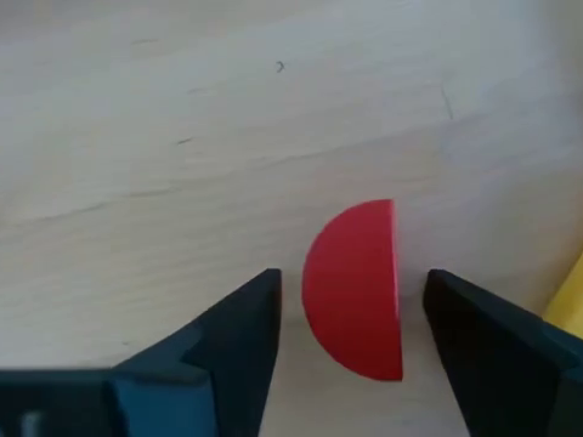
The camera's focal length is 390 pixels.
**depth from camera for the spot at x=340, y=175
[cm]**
10.7cm

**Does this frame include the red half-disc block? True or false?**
true

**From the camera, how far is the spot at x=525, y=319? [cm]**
6.9cm

